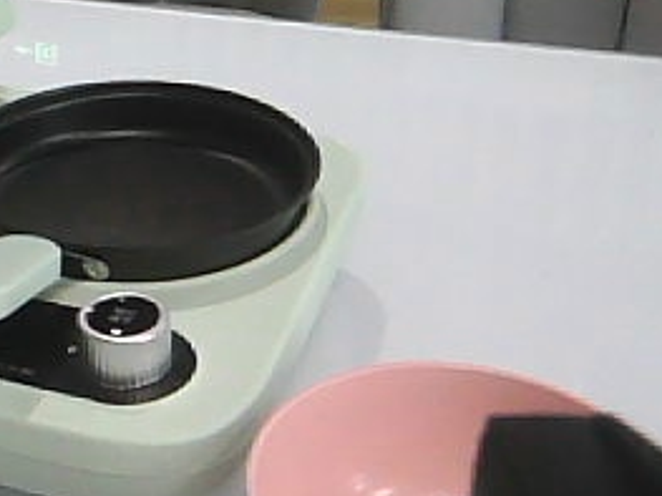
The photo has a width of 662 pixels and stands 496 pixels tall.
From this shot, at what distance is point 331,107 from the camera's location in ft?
2.58

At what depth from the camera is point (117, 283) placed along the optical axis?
473 mm

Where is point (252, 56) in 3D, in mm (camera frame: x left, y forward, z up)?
(53, 857, 133)

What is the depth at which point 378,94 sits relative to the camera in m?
0.81

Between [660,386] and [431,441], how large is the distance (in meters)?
0.15

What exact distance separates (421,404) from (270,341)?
0.186 feet

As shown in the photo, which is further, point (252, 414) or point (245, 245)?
point (245, 245)

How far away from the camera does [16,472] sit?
0.42 meters

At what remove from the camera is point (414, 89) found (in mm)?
817

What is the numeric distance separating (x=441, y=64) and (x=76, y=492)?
516 mm

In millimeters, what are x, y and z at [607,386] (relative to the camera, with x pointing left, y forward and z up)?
(-113, 548, -57)

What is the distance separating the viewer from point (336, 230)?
1.731 ft

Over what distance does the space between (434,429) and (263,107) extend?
0.20 m

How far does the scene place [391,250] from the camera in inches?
24.93

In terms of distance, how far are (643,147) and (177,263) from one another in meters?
0.38

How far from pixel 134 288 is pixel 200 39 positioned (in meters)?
0.44

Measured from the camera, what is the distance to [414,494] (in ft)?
1.44

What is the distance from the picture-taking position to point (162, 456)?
1.313 feet

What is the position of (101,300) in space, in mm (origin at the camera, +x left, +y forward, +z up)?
(80, 430, -19)
